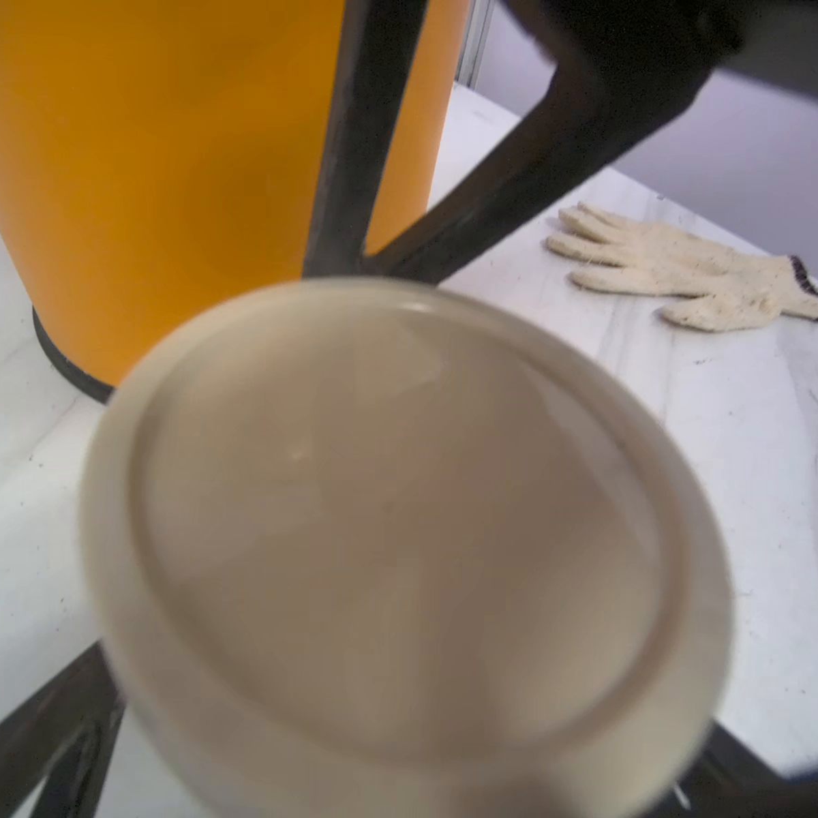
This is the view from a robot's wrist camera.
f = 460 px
[request] If this photo were mirrored left to right, would the cream work glove end up on the right half? Format: JSON
[reply] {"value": "no"}
[request] Would pulling the cream work glove to the right bring it closer to the centre of the photo? Format: JSON
[reply] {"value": "no"}
